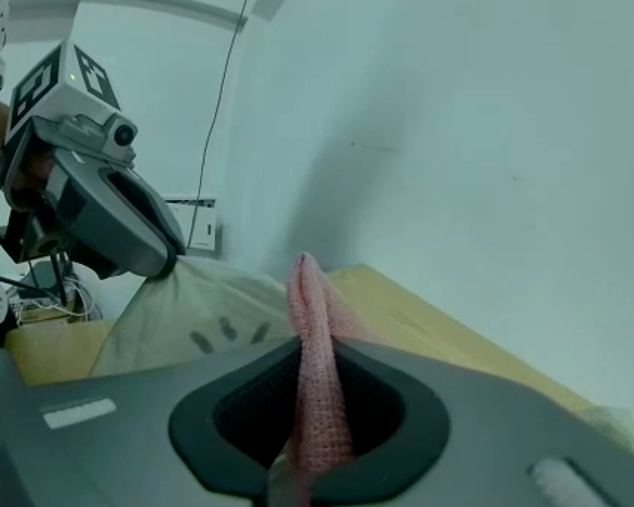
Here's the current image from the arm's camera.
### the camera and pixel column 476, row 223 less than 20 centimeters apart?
No.

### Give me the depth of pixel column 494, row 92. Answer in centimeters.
It's roughly 23.9 centimeters from the lens.

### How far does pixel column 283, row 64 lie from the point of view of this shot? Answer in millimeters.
It's about 606 millimeters away.

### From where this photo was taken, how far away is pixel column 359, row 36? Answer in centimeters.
Pixel column 359, row 36 sits about 38.6 centimeters away.

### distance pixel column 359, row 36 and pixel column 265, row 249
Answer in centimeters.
It's about 73.8 centimeters.

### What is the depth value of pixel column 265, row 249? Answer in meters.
It's about 0.835 meters away.

